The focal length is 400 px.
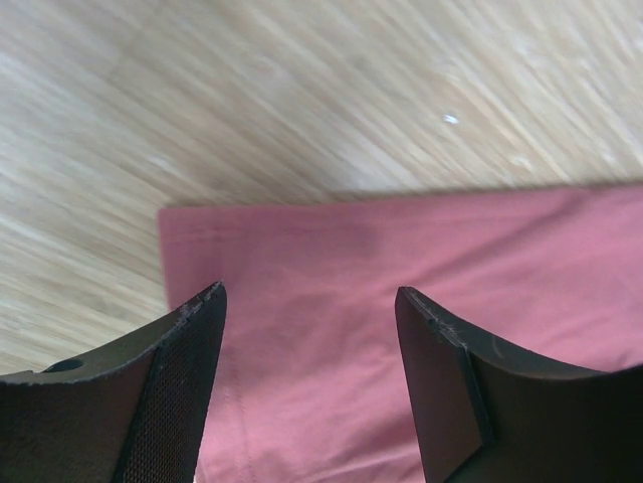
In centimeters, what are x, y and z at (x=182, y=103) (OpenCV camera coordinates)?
(-5.0, -5.0, 13.9)

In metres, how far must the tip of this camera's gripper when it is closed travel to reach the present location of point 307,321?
0.042

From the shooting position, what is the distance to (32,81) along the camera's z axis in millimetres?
125

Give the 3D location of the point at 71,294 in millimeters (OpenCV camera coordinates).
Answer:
(-99, 20, 154)

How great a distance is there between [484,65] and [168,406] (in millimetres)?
167

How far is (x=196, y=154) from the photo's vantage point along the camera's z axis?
0.147 meters

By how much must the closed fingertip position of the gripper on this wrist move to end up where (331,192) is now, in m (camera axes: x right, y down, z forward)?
(0.007, -0.040, 0.016)

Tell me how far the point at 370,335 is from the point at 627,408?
0.515 ft

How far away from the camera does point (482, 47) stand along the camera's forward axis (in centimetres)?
15.8

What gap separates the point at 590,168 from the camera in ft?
0.640

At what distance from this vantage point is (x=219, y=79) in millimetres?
139

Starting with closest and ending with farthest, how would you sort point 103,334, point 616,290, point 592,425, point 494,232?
point 592,425, point 103,334, point 494,232, point 616,290

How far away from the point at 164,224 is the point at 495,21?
154mm

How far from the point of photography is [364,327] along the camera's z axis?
0.196m

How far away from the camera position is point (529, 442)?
6.1 cm

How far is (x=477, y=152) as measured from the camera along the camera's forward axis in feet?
0.577

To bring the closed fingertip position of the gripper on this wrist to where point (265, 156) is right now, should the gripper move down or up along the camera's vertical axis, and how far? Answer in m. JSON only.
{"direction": "up", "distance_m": 0.052}

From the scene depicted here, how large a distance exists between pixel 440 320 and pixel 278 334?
0.097 meters

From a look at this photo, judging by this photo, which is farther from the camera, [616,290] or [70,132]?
[616,290]

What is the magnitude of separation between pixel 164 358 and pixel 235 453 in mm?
141

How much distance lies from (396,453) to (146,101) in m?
0.224

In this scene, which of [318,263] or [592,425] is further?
[318,263]

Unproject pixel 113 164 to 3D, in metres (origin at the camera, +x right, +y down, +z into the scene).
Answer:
(-0.075, -0.028, 0.141)

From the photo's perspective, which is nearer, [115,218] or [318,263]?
[115,218]

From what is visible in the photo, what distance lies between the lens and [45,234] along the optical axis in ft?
0.471

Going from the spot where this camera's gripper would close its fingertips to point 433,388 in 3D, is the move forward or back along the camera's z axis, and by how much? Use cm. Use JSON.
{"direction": "back", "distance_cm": 4.5}

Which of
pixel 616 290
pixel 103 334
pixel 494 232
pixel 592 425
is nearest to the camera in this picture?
pixel 592 425
